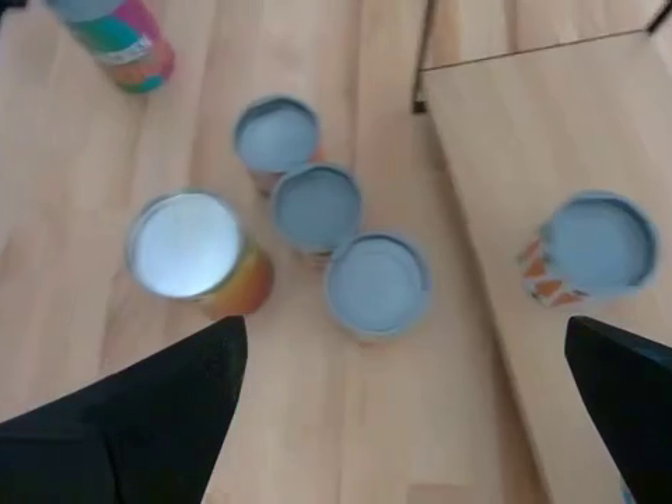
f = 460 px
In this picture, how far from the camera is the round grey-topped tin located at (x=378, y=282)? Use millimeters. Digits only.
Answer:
279
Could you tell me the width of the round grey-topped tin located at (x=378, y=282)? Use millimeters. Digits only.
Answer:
65
